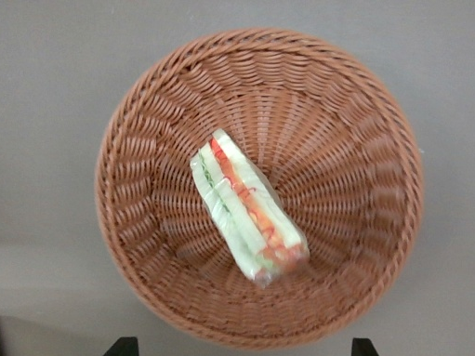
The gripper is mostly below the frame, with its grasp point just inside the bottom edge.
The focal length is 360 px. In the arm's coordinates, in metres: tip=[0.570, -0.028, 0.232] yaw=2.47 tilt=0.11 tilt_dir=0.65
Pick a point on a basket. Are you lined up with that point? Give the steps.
Basket: at (324, 130)
Going straight down, the gripper lands at: (260, 265)
Gap right in the picture ~ 0.057 m
Gap up in the picture ~ 0.090 m
Picture right, in the arm's axes = (cos(yaw), sin(yaw)) = (cos(2.47), sin(2.47)) = (-0.783, 0.622)
Picture up, in the arm's axes = (-sin(yaw), cos(yaw)) = (-0.622, -0.783)
Move = gap right * picture right + gap up * picture up = 0.057 * (-0.783, 0.622) + 0.090 * (-0.622, -0.783) = (-0.101, -0.035) m
Target = tip + move = (0.570, -0.028) + (-0.101, -0.035) = (0.469, -0.063) m
Length of the move = sqrt((-0.101)**2 + (-0.035)**2) = 0.107 m
Lined up (within 0.02 m)? 0.107 >= 0.02, so no
